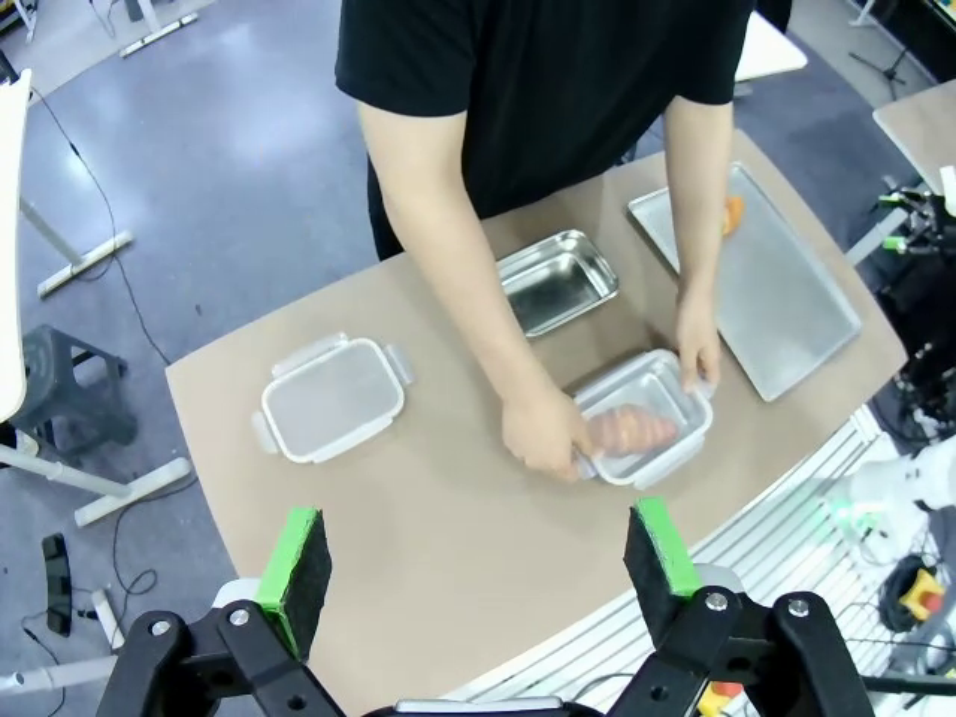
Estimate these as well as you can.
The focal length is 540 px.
Query: Would a gripper entering from the right border of the photo reach the forearm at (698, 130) sooner than one entering from the left border?
Result: yes
Query: Which border of the frame, right or left, lies furthest from the forearm?
Result: left
